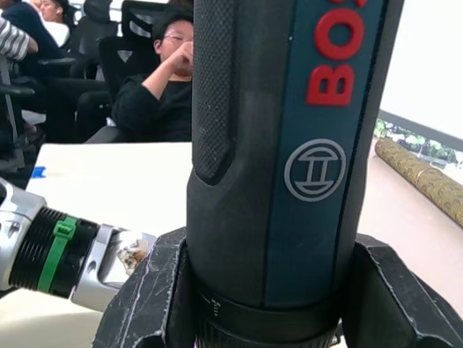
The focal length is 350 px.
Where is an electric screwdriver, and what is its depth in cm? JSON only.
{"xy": [291, 68], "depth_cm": 5.5}
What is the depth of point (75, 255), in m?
0.213
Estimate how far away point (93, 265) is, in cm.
21.5
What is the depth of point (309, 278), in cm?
6.9
